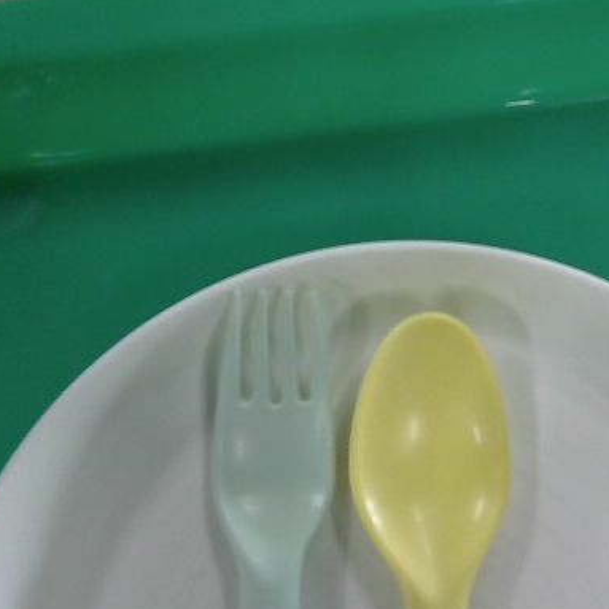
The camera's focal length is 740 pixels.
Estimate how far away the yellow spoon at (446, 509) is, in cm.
15.2
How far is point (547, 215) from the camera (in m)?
0.168
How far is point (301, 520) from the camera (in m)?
0.151
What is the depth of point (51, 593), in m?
0.150
